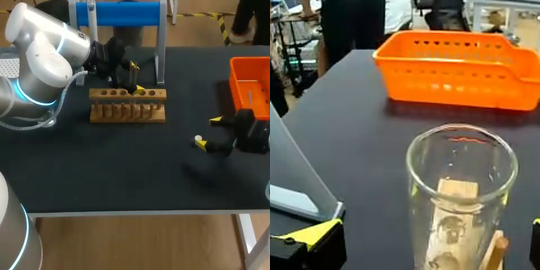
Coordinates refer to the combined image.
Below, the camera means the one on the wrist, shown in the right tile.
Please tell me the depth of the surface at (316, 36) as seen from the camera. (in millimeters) It's about 2625 millimeters away.
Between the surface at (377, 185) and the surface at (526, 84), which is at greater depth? The surface at (526, 84), by depth.
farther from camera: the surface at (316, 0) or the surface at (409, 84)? The surface at (316, 0) is the farther one.
